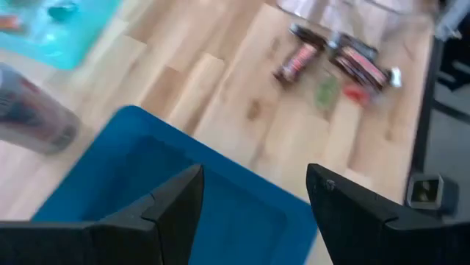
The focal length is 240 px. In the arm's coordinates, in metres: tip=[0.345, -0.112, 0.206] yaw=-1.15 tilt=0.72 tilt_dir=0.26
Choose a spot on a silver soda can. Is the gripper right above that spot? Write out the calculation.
Silver soda can: at (33, 110)
Going straight down, the gripper lands at: (222, 207)
Gap right in the image ≈ -0.197 m
Gap up in the image ≈ 0.085 m
Image right, in the arm's axes = (cos(yaw), sin(yaw)) = (cos(-1.15), sin(-1.15)) = (0.408, -0.913)
Image up, in the arm's axes = (-sin(yaw), cos(yaw)) = (0.913, 0.408)
Move = gap right * image right + gap up * image up = -0.197 * (0.408, -0.913) + 0.085 * (0.913, 0.408) = (-0.003, 0.215) m
New position = tip + move = (0.345, -0.112) + (-0.003, 0.215) = (0.342, 0.103) m
Distance to move = sqrt((-0.003)^2 + 0.215^2) = 0.215 m
Lined up (within 0.02 m)? 0.215 >= 0.02, so no
